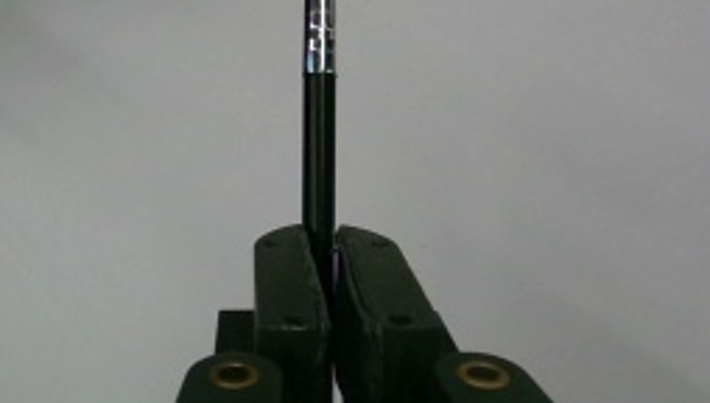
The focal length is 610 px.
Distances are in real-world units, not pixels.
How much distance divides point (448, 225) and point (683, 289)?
0.219ft

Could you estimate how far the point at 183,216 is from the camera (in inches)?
8.00

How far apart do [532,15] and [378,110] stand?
75 mm

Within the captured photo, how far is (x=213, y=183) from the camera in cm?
21.0

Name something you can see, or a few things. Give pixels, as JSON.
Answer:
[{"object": "silver ferrule", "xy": [320, 26]}]

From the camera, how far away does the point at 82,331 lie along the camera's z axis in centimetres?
18.0

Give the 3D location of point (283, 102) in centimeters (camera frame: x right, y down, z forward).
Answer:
(-2.8, -3.7, 23.1)

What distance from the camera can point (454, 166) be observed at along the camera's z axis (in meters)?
0.21

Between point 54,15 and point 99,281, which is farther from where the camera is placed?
point 54,15

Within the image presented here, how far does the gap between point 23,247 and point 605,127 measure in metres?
0.20

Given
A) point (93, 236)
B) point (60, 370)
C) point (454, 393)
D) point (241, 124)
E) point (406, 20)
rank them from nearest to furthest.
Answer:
point (454, 393), point (60, 370), point (93, 236), point (241, 124), point (406, 20)

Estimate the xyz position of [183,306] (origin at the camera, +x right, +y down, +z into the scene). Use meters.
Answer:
(-0.054, 0.033, 0.184)

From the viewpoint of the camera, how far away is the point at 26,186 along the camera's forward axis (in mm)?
212

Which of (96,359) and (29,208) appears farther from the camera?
(29,208)

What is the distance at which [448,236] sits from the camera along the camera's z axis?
0.643ft

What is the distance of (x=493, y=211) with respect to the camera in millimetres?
201

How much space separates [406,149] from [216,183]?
0.220 feet

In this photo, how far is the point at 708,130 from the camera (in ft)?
0.71
